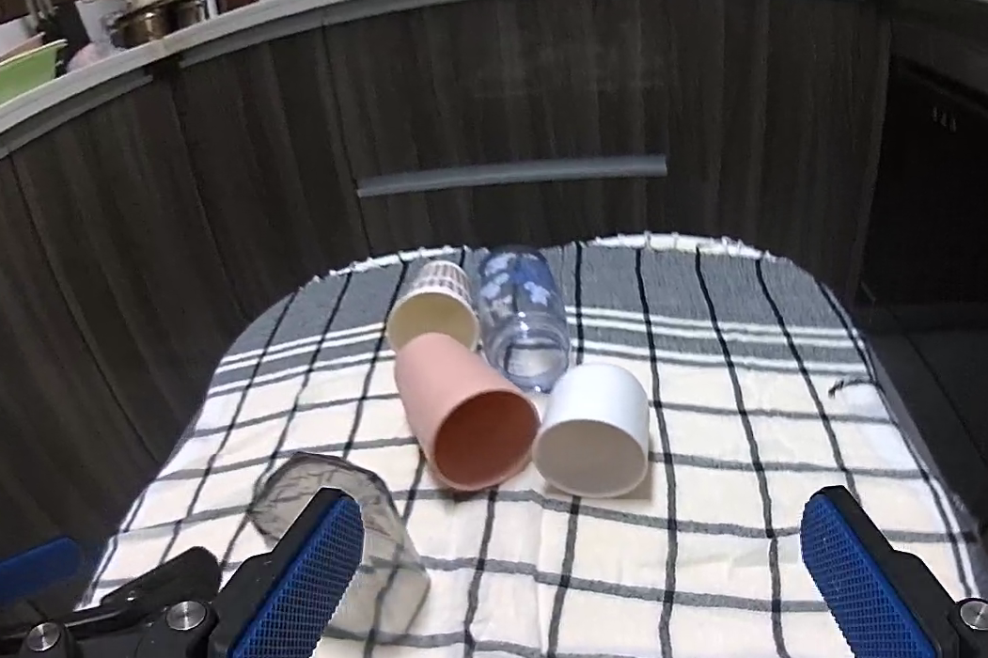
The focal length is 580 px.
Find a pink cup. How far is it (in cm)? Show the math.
Position in the image: (449, 389)
Opposite edges: (422, 447), (496, 373)
Apparent size = sqrt((496 - 422)^2 + (447 - 373)^2) = 105 px
Physical size: about 6.2 cm
Distance = focal length * physical size / apparent size = 580 * 6.2 / 105 = 34.2 cm
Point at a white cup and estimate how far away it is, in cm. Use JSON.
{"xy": [596, 427], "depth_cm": 31.2}
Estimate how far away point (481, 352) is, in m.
0.451
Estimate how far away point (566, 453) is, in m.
0.327
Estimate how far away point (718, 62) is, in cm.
87.7
